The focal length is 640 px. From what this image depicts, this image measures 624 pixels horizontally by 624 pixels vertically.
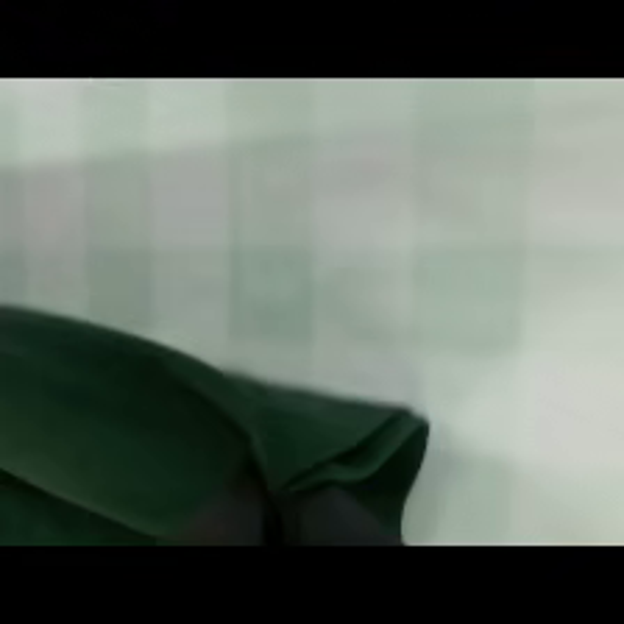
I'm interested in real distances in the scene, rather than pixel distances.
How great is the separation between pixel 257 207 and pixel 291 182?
0.018 m

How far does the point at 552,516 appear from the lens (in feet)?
0.746

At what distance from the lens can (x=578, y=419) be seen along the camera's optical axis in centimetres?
21.8

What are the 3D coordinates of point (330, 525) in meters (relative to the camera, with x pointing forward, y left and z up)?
(0.141, -0.013, -0.039)

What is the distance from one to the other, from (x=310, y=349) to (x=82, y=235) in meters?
0.126

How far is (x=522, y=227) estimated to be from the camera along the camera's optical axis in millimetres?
217

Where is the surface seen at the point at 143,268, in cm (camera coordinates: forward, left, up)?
(28.9, 5.8, 3.5)

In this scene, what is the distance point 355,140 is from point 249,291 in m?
0.073

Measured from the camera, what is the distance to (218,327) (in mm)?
277

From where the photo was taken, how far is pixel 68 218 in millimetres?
304

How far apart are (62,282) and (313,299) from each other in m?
0.132

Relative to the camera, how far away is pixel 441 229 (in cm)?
22.8

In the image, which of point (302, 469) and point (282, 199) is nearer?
point (302, 469)

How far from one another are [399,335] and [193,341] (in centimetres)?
9.3

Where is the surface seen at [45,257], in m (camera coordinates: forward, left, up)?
(0.313, 0.110, 0.044)

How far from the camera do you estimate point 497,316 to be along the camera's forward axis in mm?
224

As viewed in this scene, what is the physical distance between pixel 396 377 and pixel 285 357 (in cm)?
4.7

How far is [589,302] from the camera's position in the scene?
0.211 meters

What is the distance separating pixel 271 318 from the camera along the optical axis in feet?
0.868

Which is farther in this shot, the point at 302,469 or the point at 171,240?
the point at 171,240
